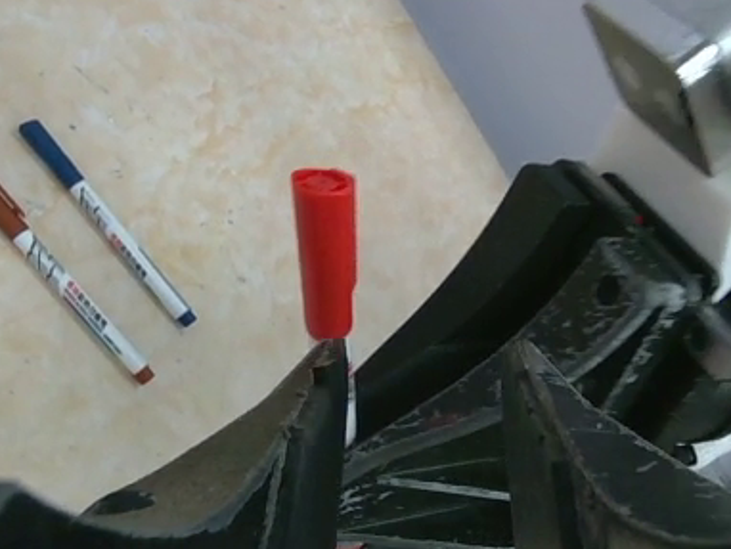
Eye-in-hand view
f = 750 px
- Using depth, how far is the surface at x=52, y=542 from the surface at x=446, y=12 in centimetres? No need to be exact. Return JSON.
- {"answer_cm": 78}
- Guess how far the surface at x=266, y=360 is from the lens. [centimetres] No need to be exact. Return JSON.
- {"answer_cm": 47}
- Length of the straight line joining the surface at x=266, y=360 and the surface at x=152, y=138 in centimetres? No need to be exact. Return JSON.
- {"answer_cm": 16}
